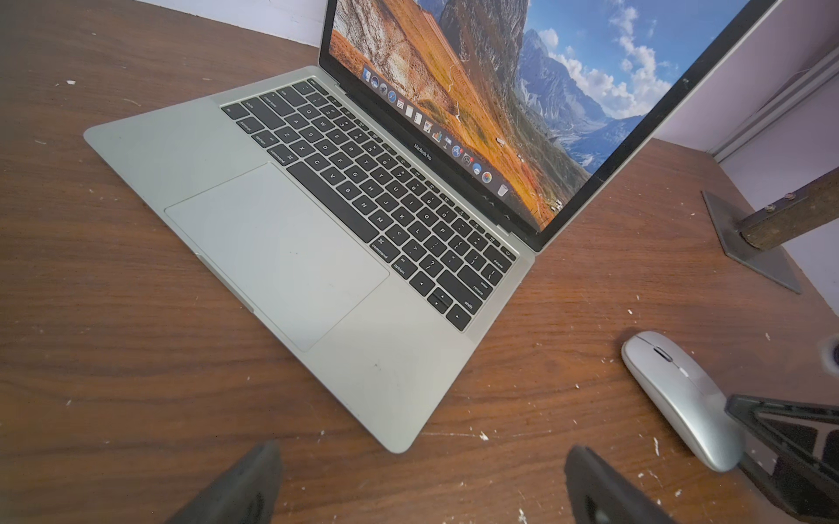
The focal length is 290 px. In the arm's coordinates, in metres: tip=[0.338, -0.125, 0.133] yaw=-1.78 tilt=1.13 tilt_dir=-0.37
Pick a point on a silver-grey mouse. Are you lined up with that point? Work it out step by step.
Silver-grey mouse: at (676, 389)
Spot straight below the gripper: (363, 478)
Offset right in the picture ≈ 0.274 m
Offset up in the picture ≈ 0.067 m
Picture right, in the arm's axes = (cos(yaw), sin(yaw)) = (cos(-1.78), sin(-1.78)) = (-0.208, -0.978)
Picture up, in the arm's axes = (-sin(yaw), cos(yaw)) = (0.978, -0.208)
Move = offset right × picture right + offset up × picture up = 0.274 × (-0.208, -0.978) + 0.067 × (0.978, -0.208) = (0.009, -0.282) m
New position = tip + move = (0.338, -0.125) + (0.009, -0.282) = (0.347, -0.407) m
Length of the move = √(0.009² + (-0.282)²) = 0.282 m
Lined up (within 0.02 m)? 0.282 ≥ 0.02, so no
